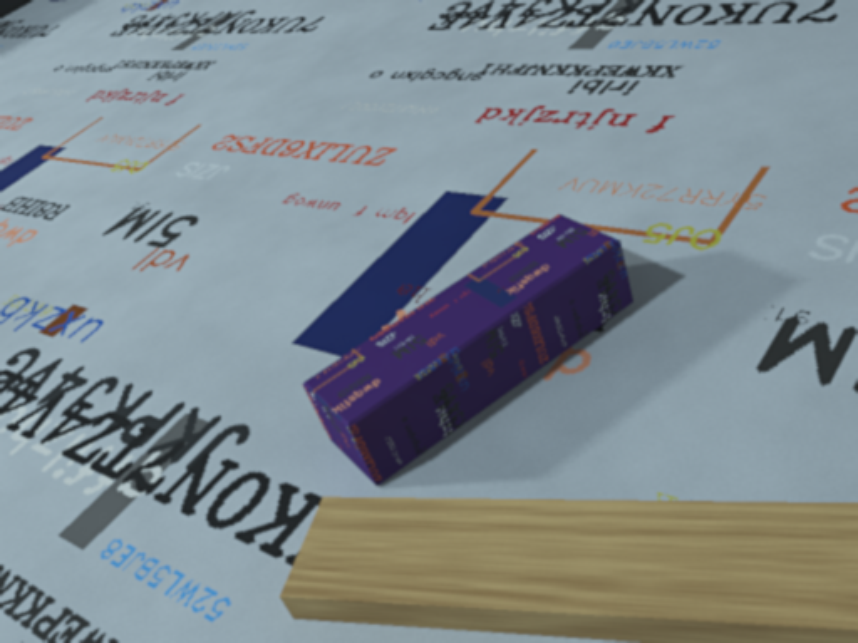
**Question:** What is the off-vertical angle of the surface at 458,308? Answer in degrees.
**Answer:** 90

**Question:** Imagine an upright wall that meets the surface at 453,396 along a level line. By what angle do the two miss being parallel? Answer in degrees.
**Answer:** 0

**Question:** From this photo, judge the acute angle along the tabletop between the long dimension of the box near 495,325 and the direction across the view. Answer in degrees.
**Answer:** 34

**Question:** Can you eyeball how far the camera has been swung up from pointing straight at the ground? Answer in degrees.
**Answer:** 55

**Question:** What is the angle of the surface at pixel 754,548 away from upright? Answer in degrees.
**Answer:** 90

